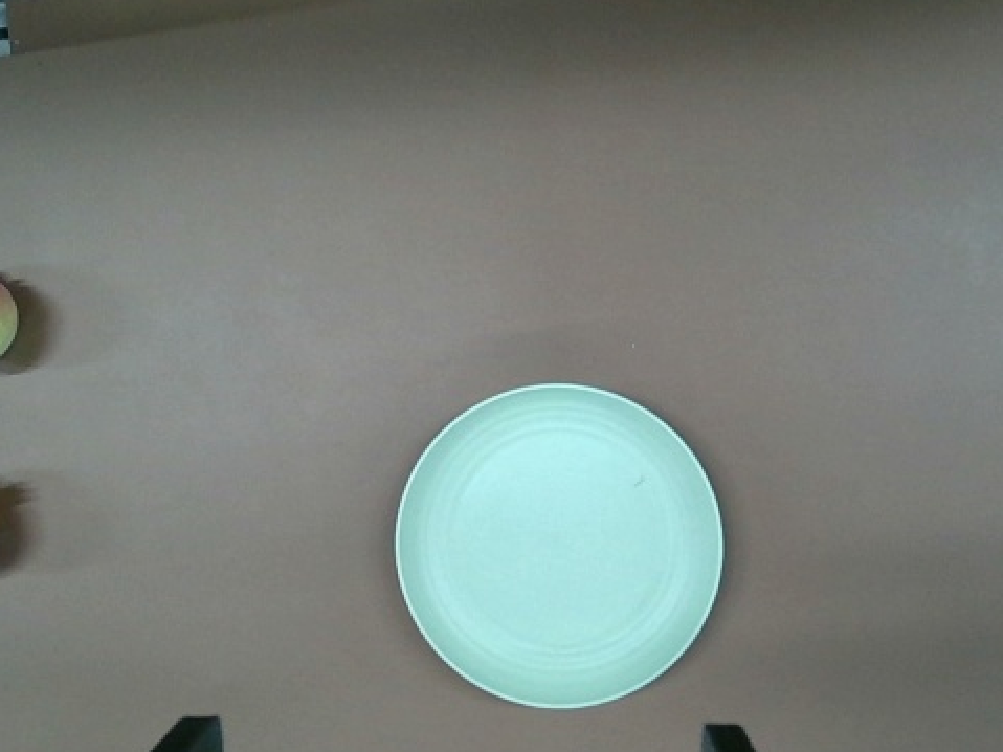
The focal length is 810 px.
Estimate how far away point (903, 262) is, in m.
0.55
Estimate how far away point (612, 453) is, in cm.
57.2
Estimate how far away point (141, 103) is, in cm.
59.6
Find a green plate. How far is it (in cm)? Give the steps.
Location: (562, 522)
Endpoints: (443, 431), (673, 661)
Apparent span = √((673 - 443)² + (661 - 431)²) = 325 px
Real span ≈ 22.5 cm
Depth = focal length · real span / apparent span = 810 · 22.5 / 325 = 56.1 cm
